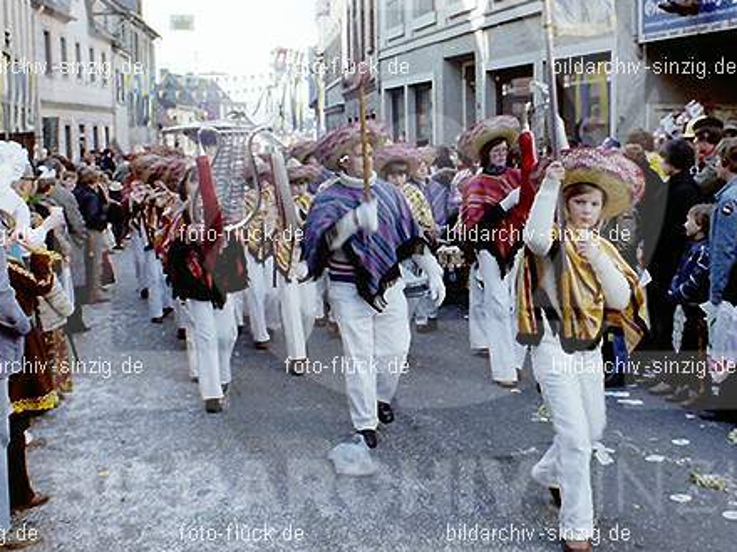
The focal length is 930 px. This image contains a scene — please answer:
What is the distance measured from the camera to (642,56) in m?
12.5

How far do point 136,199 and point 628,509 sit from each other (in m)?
7.49

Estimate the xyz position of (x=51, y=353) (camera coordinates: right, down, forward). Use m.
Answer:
(-2.15, 0.53, 6.47)

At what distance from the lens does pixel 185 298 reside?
681 cm

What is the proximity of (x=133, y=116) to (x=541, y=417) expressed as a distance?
4764cm

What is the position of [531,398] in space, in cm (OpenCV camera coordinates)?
(119, 89, 667)

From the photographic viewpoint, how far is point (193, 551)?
4.40m

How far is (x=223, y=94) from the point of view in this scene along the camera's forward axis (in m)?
77.2

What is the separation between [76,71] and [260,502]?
110ft

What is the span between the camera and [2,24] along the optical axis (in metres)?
23.5

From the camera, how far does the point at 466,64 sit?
20.5 m

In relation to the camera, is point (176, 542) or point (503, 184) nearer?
point (176, 542)

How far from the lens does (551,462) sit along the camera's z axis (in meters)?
4.66

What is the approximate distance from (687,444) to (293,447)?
7.97 ft

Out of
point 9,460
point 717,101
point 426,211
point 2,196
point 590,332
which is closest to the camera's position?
point 590,332

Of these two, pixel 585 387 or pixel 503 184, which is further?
pixel 503 184

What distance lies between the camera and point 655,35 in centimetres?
1187

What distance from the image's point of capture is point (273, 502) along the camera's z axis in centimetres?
492

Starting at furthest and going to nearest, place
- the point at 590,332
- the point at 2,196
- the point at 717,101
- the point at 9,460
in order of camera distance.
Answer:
the point at 717,101 → the point at 2,196 → the point at 9,460 → the point at 590,332

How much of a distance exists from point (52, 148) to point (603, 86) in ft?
66.4

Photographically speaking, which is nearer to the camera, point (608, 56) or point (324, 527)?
point (324, 527)

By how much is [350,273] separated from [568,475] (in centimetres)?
217

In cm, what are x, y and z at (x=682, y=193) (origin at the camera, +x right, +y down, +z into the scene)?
(236, -62, 681)
